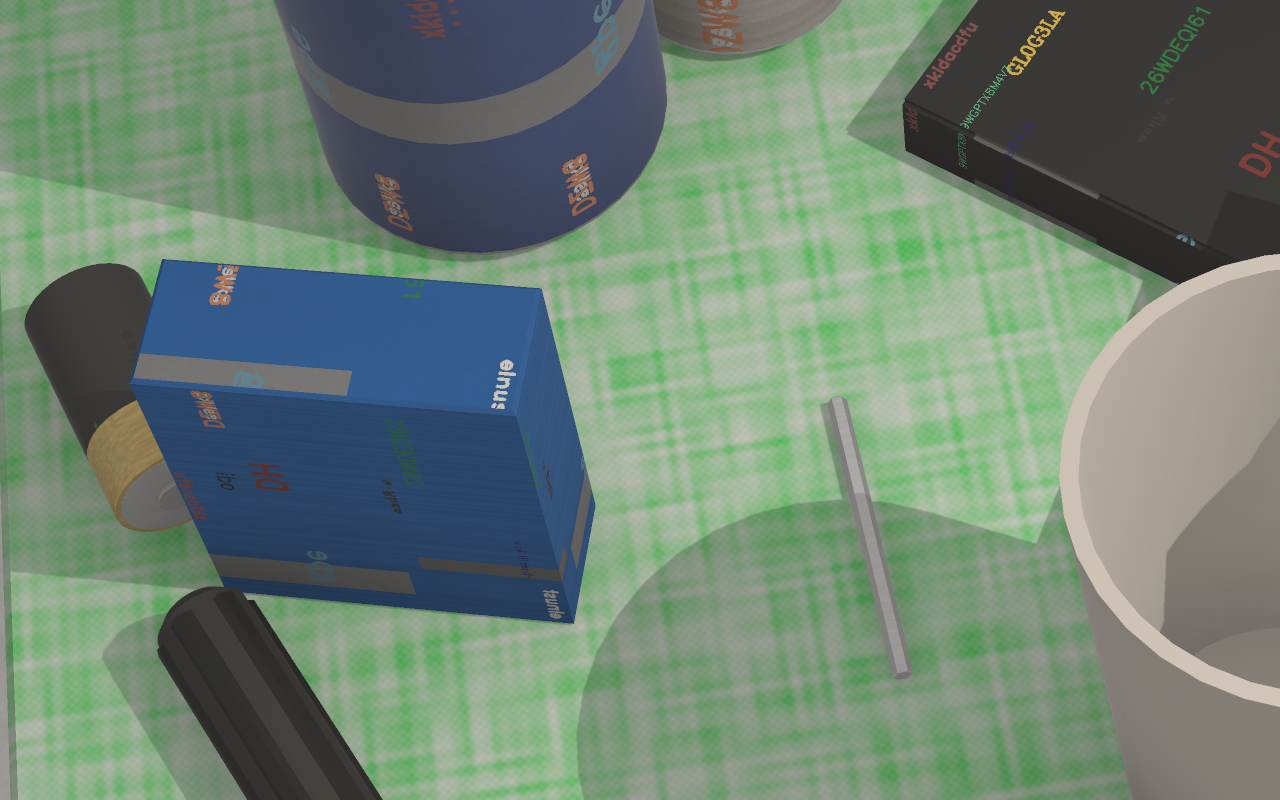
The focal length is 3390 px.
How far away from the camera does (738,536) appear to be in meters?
0.666

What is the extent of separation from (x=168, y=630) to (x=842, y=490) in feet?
0.440

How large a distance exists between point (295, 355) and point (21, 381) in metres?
0.123

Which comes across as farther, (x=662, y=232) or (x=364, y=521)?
(x=662, y=232)

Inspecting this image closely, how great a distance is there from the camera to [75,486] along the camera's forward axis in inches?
27.07

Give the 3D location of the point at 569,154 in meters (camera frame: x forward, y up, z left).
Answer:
(0.679, 0.049, 0.014)

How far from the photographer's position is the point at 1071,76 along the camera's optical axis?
69.0 cm

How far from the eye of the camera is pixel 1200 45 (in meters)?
0.691

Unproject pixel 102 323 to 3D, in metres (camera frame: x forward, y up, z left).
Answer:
(0.676, 0.015, 0.107)

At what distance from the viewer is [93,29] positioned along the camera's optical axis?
74.6cm

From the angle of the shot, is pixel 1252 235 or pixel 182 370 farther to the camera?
pixel 1252 235

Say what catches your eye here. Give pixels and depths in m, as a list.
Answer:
- battery [96, 392]: 0.669 m

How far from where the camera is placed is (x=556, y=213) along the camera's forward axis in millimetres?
693

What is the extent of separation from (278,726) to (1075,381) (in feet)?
0.565

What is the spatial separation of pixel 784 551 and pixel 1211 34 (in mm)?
140

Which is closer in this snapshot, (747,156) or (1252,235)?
(1252,235)

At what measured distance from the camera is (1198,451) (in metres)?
0.587

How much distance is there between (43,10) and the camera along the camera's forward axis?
29.54 inches
